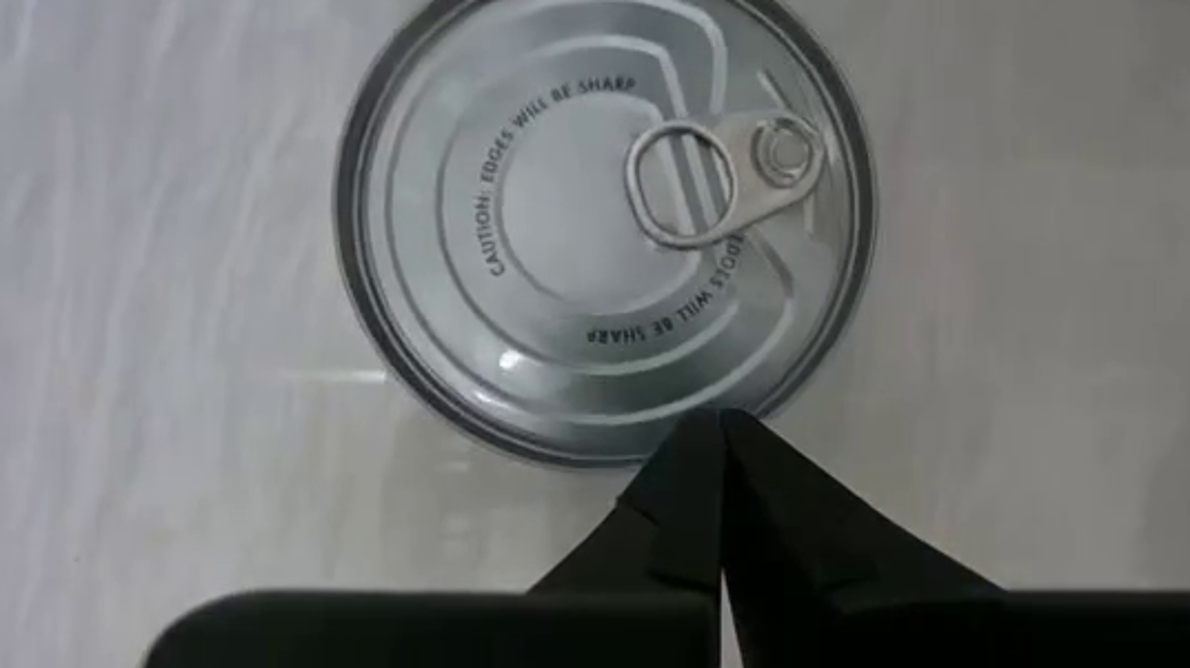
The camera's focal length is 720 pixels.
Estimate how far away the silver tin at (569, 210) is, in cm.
14.4
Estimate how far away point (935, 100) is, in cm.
15.2
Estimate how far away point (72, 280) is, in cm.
14.6
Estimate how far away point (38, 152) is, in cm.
14.7
